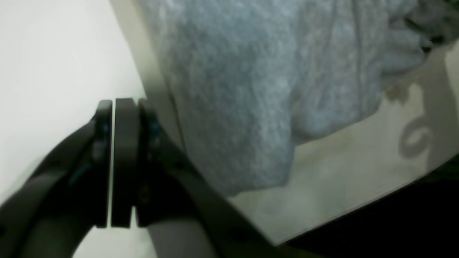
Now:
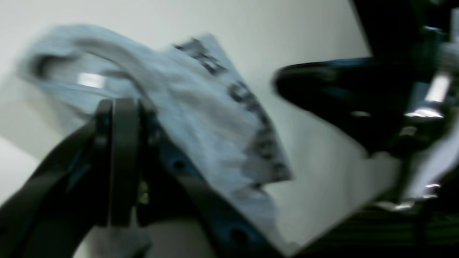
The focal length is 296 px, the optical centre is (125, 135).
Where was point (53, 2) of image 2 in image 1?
out of view
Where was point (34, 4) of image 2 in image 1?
out of view
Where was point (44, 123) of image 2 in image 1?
[96, 6]
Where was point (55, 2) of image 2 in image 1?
out of view
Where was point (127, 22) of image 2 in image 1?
out of view
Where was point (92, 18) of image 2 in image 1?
out of view
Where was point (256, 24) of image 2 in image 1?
out of view
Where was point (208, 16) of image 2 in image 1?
out of view
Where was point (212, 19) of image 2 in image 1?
out of view
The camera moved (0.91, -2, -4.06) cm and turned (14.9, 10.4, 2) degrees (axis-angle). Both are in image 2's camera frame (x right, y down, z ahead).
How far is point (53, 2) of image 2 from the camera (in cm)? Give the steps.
Match in image 1: out of view, so can't triangulate
Estimated depth ≈ 26.2 cm
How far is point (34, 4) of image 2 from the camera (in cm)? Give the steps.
Match in image 1: out of view, so can't triangulate
Estimated depth ≈ 25.2 cm
